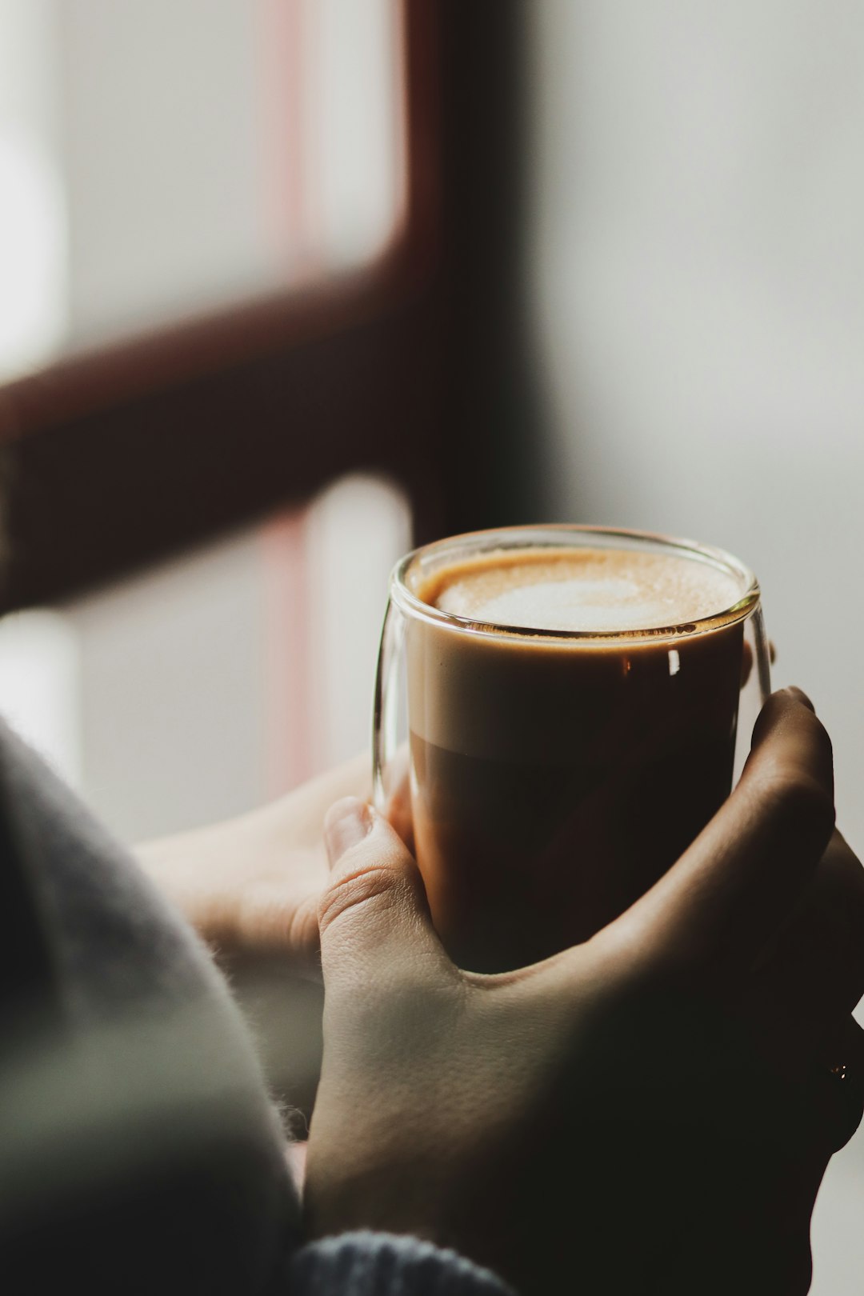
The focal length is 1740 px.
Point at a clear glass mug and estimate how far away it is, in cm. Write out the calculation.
Pixel: (556, 746)
Edge pixels: (432, 914), (715, 549)
Span in pixels = sqrt((715 - 432)^2 + (914 - 549)^2) = 462 px
Real span ≈ 9.9 cm
Depth = focal length * real span / span in pixels = 1740 * 9.9 / 462 = 37.3 cm
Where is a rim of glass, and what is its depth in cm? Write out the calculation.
Pixel: (560, 541)
Edge pixels: (391, 577), (757, 585)
Span in pixels = sqrt((757 - 391)^2 + (585 - 577)^2) = 366 px
Real span ≈ 8.5 cm
Depth = focal length * real span / span in pixels = 1740 * 8.5 / 366 = 40.4 cm
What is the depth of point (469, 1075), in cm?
32.5
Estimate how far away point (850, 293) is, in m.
0.578
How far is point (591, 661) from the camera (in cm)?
35.8
